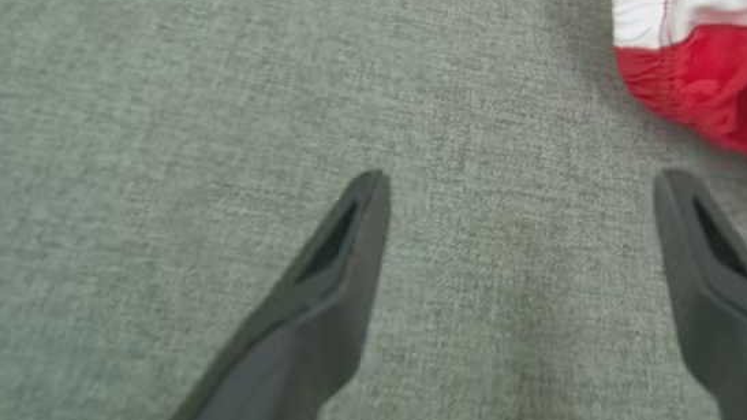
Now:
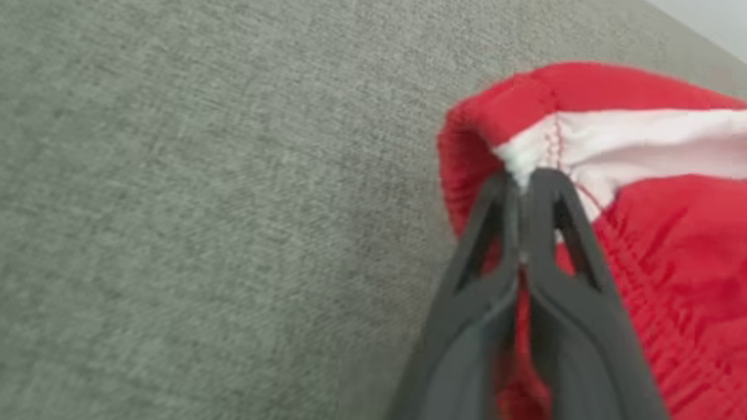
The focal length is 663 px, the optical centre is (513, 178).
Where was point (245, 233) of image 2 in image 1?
out of view
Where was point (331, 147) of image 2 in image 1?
out of view
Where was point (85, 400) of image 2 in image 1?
out of view
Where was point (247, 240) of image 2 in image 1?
out of view
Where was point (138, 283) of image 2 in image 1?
out of view
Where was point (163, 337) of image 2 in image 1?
out of view
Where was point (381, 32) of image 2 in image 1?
out of view
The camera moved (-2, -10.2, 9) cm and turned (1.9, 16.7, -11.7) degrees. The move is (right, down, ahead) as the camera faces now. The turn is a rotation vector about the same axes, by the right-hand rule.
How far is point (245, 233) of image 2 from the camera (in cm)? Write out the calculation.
In image 1: out of view, so can't triangulate
Depth by eye ≈ 11.1 cm
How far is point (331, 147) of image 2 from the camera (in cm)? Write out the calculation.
In image 1: out of view, so can't triangulate
Depth by eye ≈ 13.4 cm
